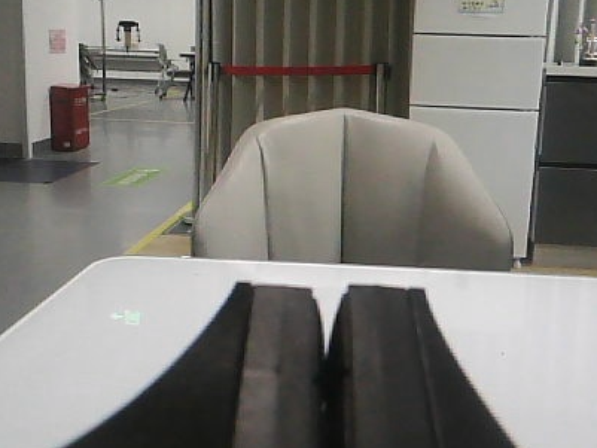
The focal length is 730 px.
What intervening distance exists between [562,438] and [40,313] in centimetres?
51.1

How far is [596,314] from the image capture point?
0.776 metres

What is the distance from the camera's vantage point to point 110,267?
913mm

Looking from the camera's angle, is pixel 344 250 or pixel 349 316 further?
pixel 344 250

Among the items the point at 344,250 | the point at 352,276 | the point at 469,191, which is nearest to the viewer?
the point at 352,276

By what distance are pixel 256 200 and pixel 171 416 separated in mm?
1065

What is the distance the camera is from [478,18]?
9.877ft

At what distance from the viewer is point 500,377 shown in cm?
63.3

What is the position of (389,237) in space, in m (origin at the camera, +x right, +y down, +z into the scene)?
(0.147, 0.022, 1.176)

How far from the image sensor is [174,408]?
0.272 feet

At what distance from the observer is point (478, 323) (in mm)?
747

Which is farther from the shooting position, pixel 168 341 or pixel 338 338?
pixel 168 341

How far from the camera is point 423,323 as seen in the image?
0.338 ft

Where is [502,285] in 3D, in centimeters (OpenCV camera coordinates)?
(24.2, 7.2, 86.3)

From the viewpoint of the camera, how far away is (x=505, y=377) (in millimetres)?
633

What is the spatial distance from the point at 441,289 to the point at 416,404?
775mm

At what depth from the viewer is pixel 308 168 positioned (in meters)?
1.187

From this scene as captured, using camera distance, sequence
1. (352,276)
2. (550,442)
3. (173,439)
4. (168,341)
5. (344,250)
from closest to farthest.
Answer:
(173,439)
(550,442)
(168,341)
(352,276)
(344,250)

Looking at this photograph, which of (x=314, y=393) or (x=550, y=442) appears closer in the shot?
(x=314, y=393)

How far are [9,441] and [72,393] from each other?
0.235ft

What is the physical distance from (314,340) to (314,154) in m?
1.100

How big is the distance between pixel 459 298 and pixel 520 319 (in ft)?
0.256

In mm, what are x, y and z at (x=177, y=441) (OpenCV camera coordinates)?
(-12, 22, 78)
